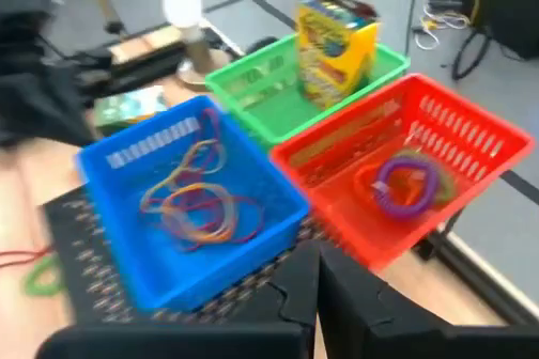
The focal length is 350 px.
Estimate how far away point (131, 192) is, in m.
0.293
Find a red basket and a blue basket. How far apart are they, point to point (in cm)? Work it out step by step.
Red basket: pixel (413, 115), depth ≈ 30.6 cm
Blue basket: pixel (121, 176), depth ≈ 28.4 cm
Gap across the image ≈ 25.4 cm
Depth gap = 30.6 − 28.4 = 2.2 cm
Total distance = √(gap across the image² + depth gap²) = √(25.4² + 2.2²) = 25.5 cm
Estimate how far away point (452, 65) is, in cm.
200.4
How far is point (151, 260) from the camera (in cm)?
24.4
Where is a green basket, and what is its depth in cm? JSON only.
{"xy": [253, 86], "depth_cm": 34.0}
